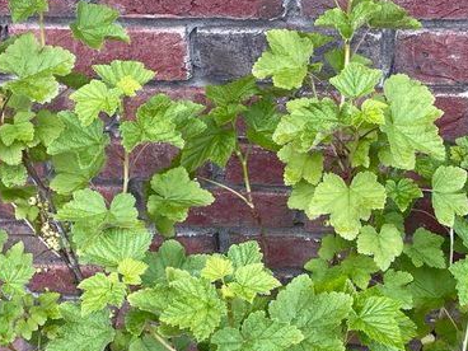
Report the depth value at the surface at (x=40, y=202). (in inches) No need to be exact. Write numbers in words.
Forty-two inches.
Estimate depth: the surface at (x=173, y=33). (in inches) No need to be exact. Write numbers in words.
Forty-five inches.
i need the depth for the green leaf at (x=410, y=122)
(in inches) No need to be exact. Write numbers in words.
Thirty-seven inches.
